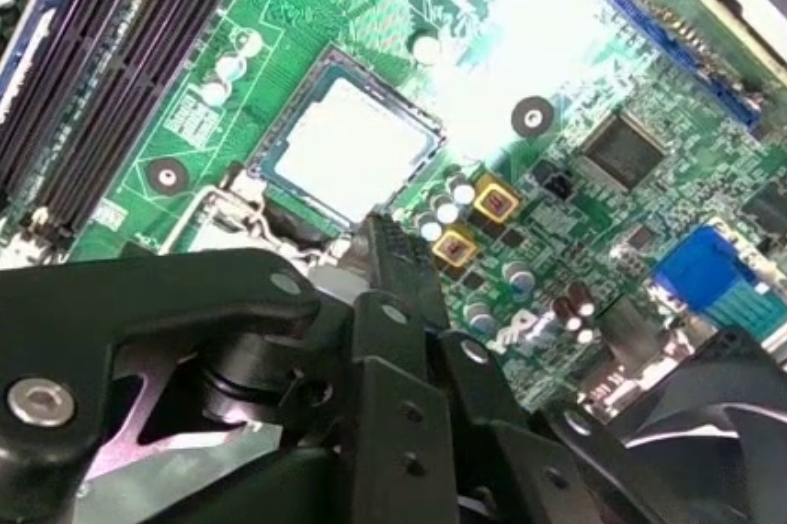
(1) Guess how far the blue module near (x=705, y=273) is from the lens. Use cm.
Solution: 21.7 centimetres
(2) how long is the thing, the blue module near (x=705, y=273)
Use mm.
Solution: 37 millimetres
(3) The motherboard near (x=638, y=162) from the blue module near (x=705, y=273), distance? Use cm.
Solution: 3.9 centimetres
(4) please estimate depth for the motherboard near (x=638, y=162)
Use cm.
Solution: 21.3 centimetres
